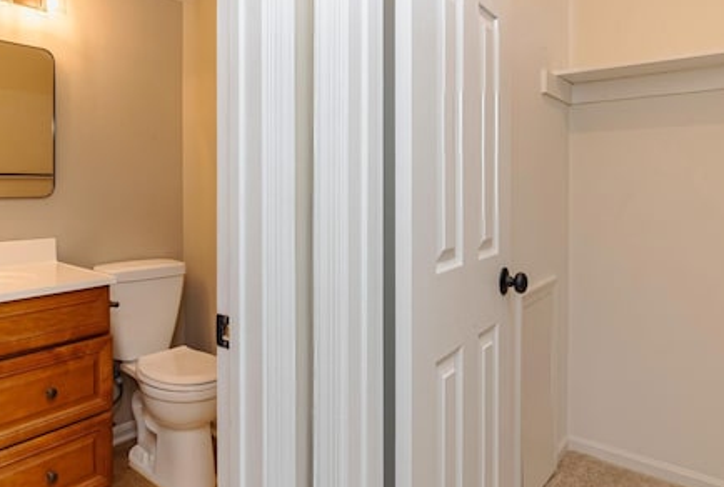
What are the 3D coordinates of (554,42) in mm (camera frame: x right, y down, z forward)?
(745, -796, 2113)

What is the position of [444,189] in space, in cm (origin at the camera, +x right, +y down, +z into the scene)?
(16, -11, 109)

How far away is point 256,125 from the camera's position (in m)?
0.88

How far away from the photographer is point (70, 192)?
7.07ft

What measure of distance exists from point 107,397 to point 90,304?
1.14 ft

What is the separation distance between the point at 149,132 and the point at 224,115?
175cm

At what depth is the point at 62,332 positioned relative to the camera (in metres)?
1.64

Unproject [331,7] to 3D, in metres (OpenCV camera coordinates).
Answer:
(-0.05, -0.40, 0.86)

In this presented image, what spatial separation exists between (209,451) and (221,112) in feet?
5.36

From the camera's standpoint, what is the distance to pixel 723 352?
2.14 meters

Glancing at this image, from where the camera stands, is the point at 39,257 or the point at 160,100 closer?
the point at 39,257

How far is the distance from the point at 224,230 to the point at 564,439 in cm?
204

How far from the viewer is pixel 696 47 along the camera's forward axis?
2.08 meters

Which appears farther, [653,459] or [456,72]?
[653,459]

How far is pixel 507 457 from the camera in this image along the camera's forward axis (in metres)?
1.66

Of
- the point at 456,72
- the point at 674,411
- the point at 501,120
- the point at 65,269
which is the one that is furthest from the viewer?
the point at 674,411

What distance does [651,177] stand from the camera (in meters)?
2.20

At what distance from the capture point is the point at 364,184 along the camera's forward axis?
90cm

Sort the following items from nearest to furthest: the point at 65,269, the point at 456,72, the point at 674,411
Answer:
the point at 456,72 < the point at 65,269 < the point at 674,411

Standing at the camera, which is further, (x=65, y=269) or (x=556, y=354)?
(x=556, y=354)

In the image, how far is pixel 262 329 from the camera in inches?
35.6

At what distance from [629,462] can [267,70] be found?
225cm

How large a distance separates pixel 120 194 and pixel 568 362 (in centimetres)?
216
